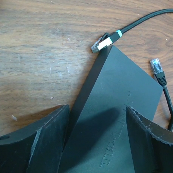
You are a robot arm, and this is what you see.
- From the jaws, how far left or right is the switch at 114,106? Give it in m. Return JSON. Count right as positive.
- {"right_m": 0.018}
- How far must the jaws travel forward to reach the level of the switch at 114,106? Give it in m. Return JSON.
- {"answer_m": 0.006}
